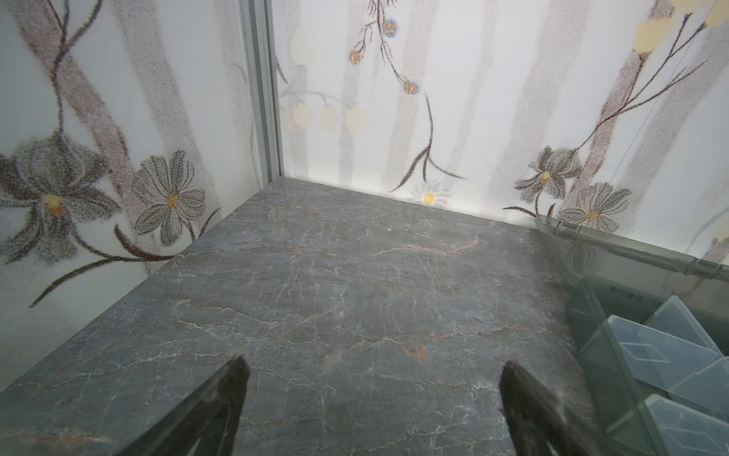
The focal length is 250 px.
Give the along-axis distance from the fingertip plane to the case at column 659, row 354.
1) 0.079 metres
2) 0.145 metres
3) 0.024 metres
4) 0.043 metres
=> 1) 0.079 metres
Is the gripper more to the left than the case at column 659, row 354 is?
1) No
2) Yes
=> 2) Yes
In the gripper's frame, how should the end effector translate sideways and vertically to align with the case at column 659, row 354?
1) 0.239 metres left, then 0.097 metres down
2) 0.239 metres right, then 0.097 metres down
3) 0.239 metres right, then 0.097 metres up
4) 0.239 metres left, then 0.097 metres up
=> 2) 0.239 metres right, then 0.097 metres down
